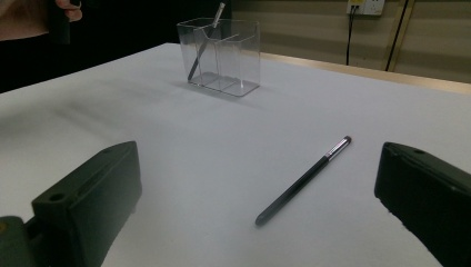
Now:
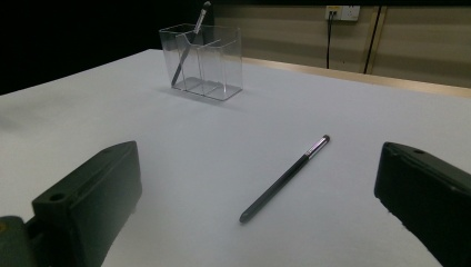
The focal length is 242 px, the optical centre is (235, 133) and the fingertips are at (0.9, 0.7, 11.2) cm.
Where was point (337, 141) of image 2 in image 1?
[358, 143]
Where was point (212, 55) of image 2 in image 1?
[230, 49]
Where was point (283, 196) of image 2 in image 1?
[300, 199]
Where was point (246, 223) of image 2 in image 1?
[261, 225]
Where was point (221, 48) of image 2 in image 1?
[239, 43]
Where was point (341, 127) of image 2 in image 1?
[362, 128]
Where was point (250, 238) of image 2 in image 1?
[265, 240]
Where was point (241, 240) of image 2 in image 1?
[255, 243]
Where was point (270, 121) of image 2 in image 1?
[288, 120]
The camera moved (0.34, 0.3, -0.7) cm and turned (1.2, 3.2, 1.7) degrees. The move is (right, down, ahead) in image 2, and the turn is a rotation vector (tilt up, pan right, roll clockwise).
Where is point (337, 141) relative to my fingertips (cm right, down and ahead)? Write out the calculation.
In image 1: (358, 143)
Lens distortion: small
With the camera's turn undone = (358, 143) rotated by (-1.2, -3.2, -1.7) degrees = (342, 144)
Shift in x = 342 - 337 = 5 px, too small to triangulate
Depth by eye ≈ 27.7 cm
Right of the camera = (x - centre x) × depth / focal length = (337 - 235) × 27.7 / 242 = 11.7 cm
Down from the camera = (y - centre y) × depth / focal length = (141 - 133) × 27.7 / 242 = 0.9 cm
From the fingertips = (right, down, depth) - fingertips = (11.7, 0.9, 27.7) - (0.9, 0.7, 11.2) = (10.8, 0.2, 16.5) cm
Between the fingers? no
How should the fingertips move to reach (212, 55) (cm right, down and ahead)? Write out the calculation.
In image 1: (230, 49)
Lens distortion: small
With the camera's turn undone = (230, 49) rotated by (-1.2, -3.2, -1.7) degrees = (214, 55)
Shift in x = 214 - 212 = 2 px, too small to triangulate
Depth by eye ≈ 34.7 cm
Right of the camera = (x - centre x) × depth / focal length = (212 - 235) × 34.7 / 242 = -3.3 cm
Down from the camera = (y - centre y) × depth / focal length = (55 - 133) × 34.7 / 242 = -11.2 cm
From the fingertips = (right, down, depth) - fingertips = (-3.3, -11.2, 34.7) - (0.9, 0.7, 11.2) = (-4.2, -11.9, 23.5) cm
Between the fingers? no
